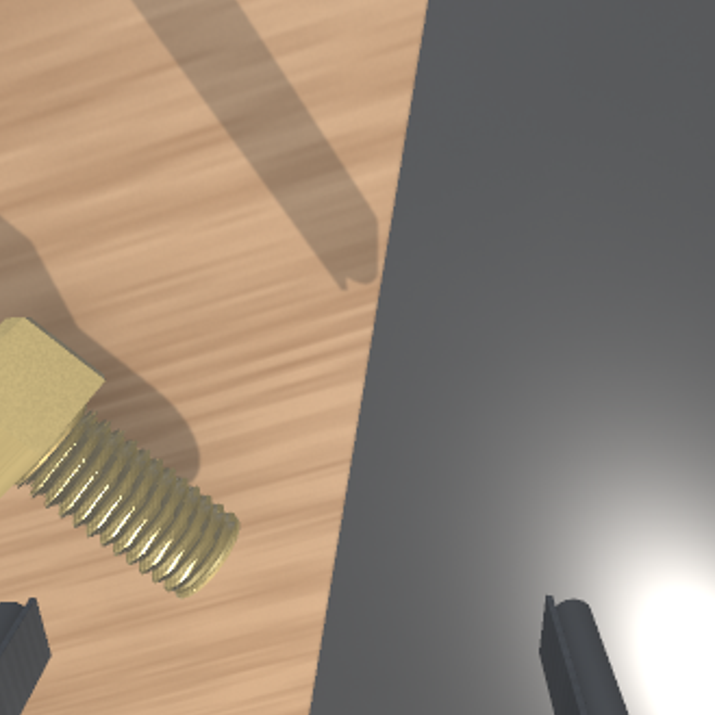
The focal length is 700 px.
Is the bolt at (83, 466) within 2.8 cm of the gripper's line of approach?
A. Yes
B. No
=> B
